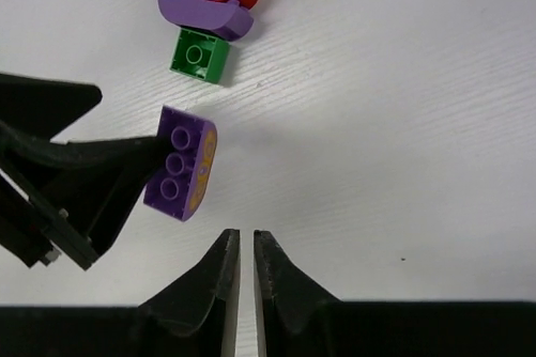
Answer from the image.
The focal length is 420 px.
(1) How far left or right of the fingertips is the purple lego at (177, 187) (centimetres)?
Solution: 3.9 left
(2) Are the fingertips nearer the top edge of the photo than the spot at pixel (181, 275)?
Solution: yes
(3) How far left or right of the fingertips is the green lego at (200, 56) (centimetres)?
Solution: 3.3 left
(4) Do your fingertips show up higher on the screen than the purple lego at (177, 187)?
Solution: no
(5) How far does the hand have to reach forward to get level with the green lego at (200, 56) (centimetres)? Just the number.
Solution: 18.0
